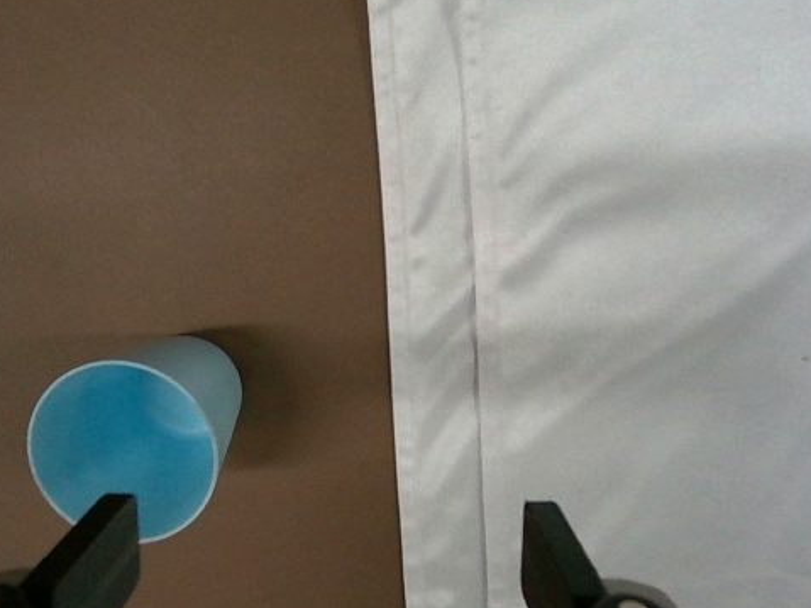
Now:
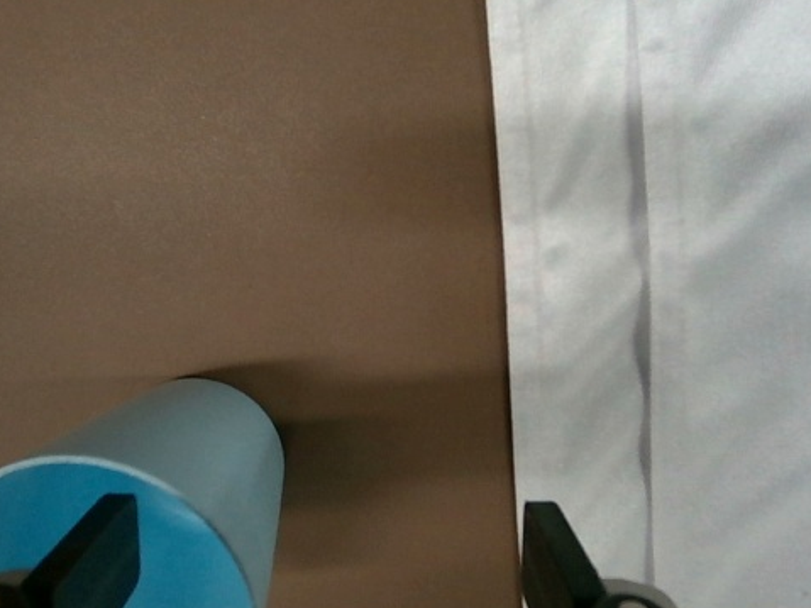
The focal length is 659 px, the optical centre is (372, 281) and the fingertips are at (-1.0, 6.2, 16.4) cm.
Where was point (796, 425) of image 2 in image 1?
[572, 377]
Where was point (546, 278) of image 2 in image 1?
[411, 277]
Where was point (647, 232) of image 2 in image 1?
[473, 250]
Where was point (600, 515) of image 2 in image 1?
[447, 436]
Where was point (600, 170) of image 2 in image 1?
[446, 209]
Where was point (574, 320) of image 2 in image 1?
[429, 305]
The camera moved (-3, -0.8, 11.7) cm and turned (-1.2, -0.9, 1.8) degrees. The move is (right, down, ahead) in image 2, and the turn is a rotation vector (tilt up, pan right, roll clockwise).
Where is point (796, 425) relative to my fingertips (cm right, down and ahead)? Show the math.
Match in image 1: (572, 377)
Lens distortion: small
Without the rotation = (572, 377) rotated by (1.2, 0.9, -1.8) degrees = (586, 357)
Disparity in x = 586 - 796 = -210 px
Pixels from centre = 586 - 372 = 214 px
Depth = (focal length × move right - pixels from centre × move ahead) / disparity = (659 × (-3) - 214 × 11.7) / (-210) = (-1977 - 2503.8) / (-210) = -4480.8 / (-210) = 21.3 cm
Right of the camera ≈ 13.9 cm
Down from the camera ≈ 4.7 cm
From the fingertips = (right, down, depth) - fingertips = (13.9, 4.7, 21.3) - (-1.0, 6.2, 16.4) = (14.9, -1.5, 4.9) cm
Would the fingertips close on that exact spot? no
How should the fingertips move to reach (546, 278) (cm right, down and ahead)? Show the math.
Match in image 1: (411, 277)
Lens distortion: small
Without the rotation = (411, 277) rotated by (1.2, 0.9, -1.8) degrees = (421, 262)
Disparity in x = 421 - 546 = -125 px
Pixels from centre = 421 - 372 = 49 px
Depth = (focal length × move right - pixels from centre × move ahead) / disparity = (659 × (-3) - 49 × 11.7) / (-125) = (-1977 - 573.3) / (-125) = -2550.3 / (-125) = 20.4 cm
Right of the camera = (x - centre x) × depth / focal length = (546 - 372) × 20.4 / 659 = 5.4 cm
Down from the camera = (y - centre y) × depth / focal length = (278 - 281) × 20.4 / 659 = -0.1 cm
From the fingertips = (right, down, depth) - fingertips = (5.4, -0.1, 20.4) - (-1.0, 6.2, 16.4) = (6.4, -6.3, 4.0) cm
Would the fingertips close on that exact spot? no
